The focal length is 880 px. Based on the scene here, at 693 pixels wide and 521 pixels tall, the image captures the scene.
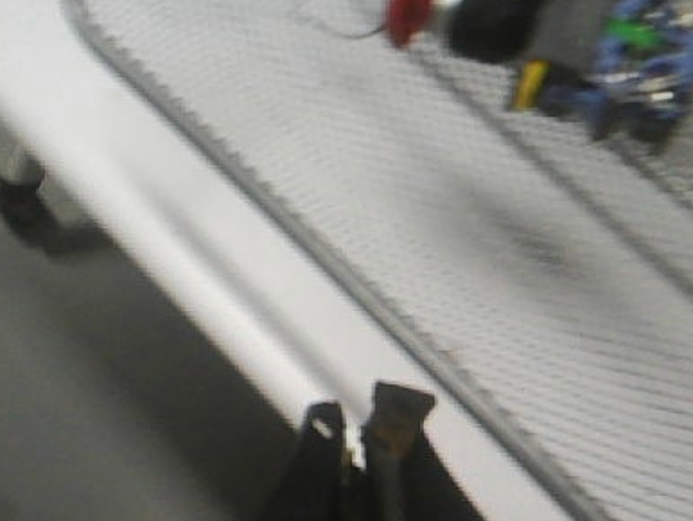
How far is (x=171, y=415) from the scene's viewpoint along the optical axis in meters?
1.035

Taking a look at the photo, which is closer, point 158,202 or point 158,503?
point 158,202

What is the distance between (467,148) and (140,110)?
0.407 ft

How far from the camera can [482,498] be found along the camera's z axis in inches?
11.01

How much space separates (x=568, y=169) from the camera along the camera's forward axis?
0.324 meters

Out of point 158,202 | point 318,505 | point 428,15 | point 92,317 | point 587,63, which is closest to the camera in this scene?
point 318,505

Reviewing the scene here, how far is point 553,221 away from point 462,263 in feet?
0.122

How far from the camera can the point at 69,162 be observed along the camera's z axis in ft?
1.067

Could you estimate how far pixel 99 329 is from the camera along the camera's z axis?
1075 mm

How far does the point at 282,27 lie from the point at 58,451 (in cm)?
80.0

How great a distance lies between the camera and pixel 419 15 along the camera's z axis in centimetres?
23.9

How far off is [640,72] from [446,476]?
0.493 feet

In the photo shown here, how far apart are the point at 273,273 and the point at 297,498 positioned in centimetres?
22.2

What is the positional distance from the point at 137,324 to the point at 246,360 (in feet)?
2.659

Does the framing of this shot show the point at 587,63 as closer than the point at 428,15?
Yes

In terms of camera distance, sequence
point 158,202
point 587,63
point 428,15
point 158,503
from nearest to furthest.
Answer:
point 587,63
point 428,15
point 158,202
point 158,503

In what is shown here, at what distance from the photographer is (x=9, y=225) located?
44.42 inches

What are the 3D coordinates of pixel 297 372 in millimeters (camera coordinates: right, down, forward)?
(-16, 37, 294)

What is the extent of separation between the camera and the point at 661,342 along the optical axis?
11.77 inches

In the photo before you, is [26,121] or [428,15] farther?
[26,121]

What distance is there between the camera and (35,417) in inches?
40.79

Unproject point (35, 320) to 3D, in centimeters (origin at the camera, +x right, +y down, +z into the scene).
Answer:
(-37.8, 7.2, 108.0)

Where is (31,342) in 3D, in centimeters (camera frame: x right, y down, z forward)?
(-37.8, 9.8, 107.1)
